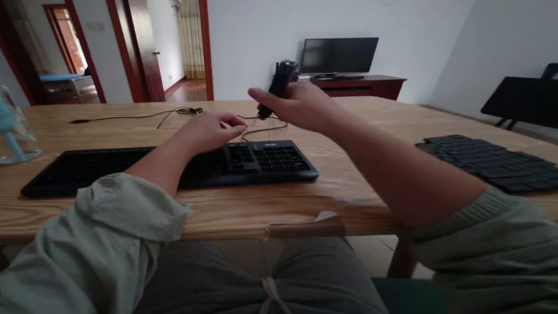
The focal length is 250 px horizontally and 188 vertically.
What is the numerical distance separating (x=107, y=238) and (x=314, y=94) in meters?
0.30

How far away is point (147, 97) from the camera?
271.5cm

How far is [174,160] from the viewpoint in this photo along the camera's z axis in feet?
0.96

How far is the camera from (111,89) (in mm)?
2374

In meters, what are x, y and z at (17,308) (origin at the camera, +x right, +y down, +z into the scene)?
(-0.172, 0.134, 0.138)

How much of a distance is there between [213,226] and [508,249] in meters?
0.25

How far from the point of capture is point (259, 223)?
0.960 ft

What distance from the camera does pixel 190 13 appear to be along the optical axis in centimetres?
470.7

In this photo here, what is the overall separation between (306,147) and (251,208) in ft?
0.70

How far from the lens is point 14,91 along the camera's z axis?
78.94 inches

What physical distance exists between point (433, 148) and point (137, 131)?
2.007 ft

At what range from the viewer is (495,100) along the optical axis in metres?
2.52

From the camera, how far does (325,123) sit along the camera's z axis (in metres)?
0.29

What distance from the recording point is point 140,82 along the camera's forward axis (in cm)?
249.5

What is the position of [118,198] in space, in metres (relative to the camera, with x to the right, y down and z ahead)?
(-0.148, 0.051, 0.207)

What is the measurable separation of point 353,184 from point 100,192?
325mm

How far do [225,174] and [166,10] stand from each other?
5426mm

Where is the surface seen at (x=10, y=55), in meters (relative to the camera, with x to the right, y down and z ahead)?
(-2.758, -1.388, 1.978)
